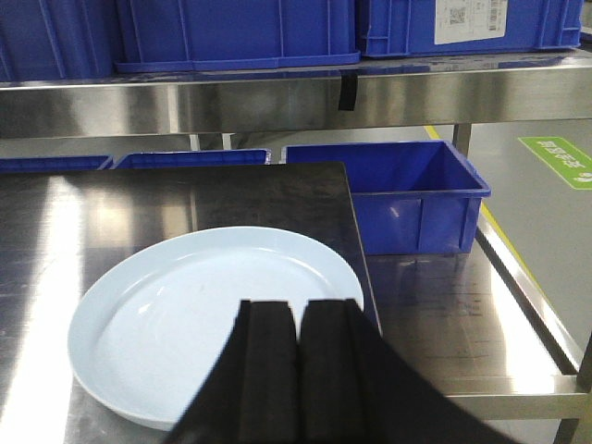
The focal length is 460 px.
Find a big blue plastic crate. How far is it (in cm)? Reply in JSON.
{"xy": [432, 210], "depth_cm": 102.6}
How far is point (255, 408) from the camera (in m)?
0.078
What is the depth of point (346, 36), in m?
0.709
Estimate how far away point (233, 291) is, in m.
0.344
